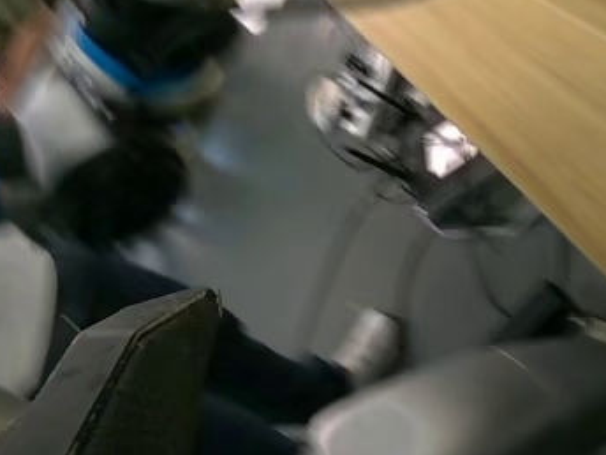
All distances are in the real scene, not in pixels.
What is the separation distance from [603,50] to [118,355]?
353mm

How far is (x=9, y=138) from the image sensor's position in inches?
12.67

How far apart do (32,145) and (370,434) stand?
257 mm

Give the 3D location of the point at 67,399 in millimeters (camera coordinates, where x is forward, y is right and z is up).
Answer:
(72, -23, -17)

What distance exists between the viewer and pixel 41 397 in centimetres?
7.4

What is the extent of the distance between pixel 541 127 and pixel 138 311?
31.8cm

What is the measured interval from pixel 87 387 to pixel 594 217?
292 millimetres

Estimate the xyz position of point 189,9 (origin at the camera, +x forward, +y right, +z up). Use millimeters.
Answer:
(262, -41, 80)

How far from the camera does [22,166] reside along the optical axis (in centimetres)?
32.3

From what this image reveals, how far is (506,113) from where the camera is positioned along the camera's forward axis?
388 millimetres

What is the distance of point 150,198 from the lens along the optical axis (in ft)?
1.116

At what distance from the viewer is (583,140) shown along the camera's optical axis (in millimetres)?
341

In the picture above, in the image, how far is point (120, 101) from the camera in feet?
0.985

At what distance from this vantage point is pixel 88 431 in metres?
0.068

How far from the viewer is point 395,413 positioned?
444 millimetres

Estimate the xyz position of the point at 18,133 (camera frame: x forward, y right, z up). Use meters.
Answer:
(0.323, -0.124, 0.042)
